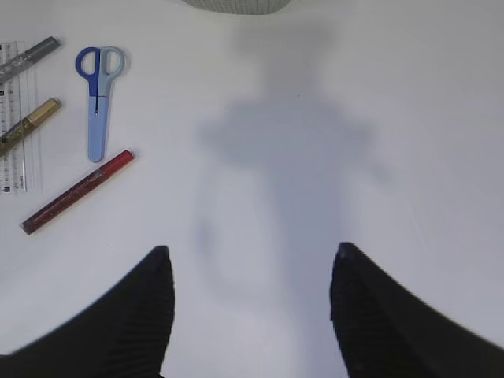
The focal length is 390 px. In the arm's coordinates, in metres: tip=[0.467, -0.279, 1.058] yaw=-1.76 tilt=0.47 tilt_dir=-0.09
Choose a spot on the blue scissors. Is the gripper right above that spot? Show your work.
Blue scissors: at (98, 103)
Spot straight below the gripper: (258, 209)
Gap right in the picture ~ -0.166 m
Gap up in the picture ~ 0.112 m
Picture right, in the arm's axes = (cos(yaw), sin(yaw)) = (cos(-1.76), sin(-1.76)) = (-0.188, -0.982)
Picture up, in the arm's axes = (-sin(yaw), cos(yaw)) = (0.982, -0.188)
Move = gap right * picture right + gap up * picture up = -0.166 * (-0.188, -0.982) + 0.112 * (0.982, -0.188) = (0.141, 0.142) m
Goal = tip + move = (0.467, -0.279) + (0.141, 0.142) = (0.608, -0.137) m
Length of the move = sqrt(0.141**2 + 0.142**2) = 0.200 m
Lined up (within 0.02 m)? 0.200 >= 0.02, so no
